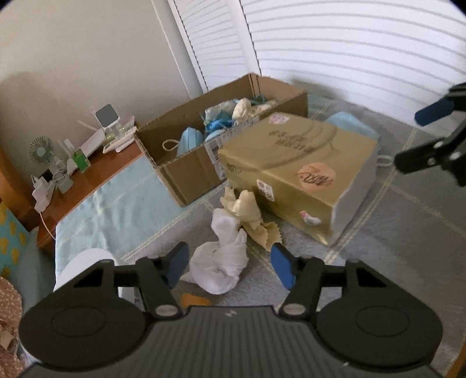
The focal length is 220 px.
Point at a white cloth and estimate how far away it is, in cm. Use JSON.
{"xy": [217, 264], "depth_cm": 16.9}
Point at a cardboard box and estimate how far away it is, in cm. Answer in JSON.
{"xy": [298, 164], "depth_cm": 16.6}
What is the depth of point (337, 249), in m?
0.168
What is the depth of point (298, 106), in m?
0.266
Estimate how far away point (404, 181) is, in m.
0.188
